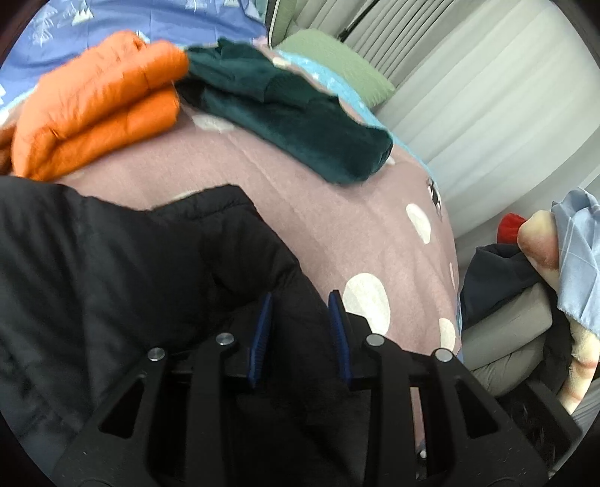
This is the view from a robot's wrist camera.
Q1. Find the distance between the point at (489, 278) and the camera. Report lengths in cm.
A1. The point at (489, 278) sits about 40.2 centimeters away.

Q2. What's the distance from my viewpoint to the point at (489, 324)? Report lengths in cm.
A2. Looks like 39.2 centimeters.

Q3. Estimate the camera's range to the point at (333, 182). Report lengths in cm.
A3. I'd estimate 27.4 centimeters.

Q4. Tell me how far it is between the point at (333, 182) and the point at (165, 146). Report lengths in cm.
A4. It comes to 20.2 centimeters.

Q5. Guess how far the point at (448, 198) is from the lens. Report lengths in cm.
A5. 81.1 centimeters or so.

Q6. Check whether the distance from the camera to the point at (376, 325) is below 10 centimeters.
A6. Nope

